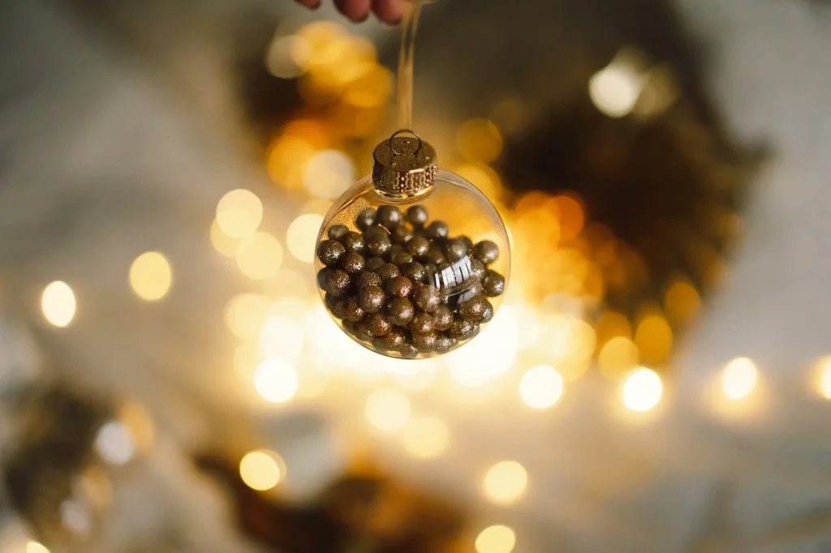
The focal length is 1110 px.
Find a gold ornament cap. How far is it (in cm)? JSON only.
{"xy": [404, 165], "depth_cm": 33.6}
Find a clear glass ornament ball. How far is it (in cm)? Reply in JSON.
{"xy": [413, 260], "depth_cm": 34.6}
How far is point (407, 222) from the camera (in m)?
0.35
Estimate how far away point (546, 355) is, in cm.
50.8
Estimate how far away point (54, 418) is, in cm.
46.9
